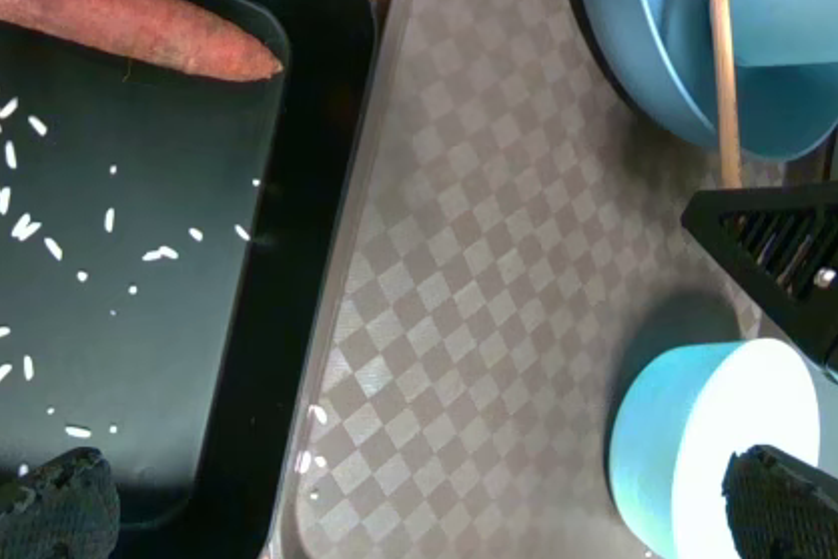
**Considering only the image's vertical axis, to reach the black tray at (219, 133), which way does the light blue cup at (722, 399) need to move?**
up

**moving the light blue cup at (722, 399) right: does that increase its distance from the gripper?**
Yes.

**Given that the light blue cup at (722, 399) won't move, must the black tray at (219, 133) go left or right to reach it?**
right

